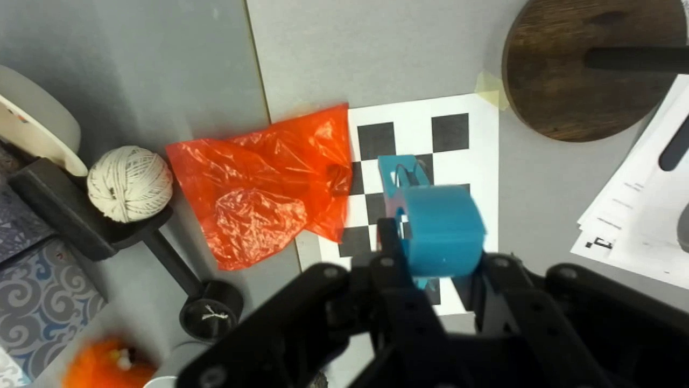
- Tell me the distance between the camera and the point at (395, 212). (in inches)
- Approximately 6.3 in.
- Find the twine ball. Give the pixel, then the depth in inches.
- (130, 184), 15.4 in
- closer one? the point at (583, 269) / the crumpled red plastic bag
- The point at (583, 269).
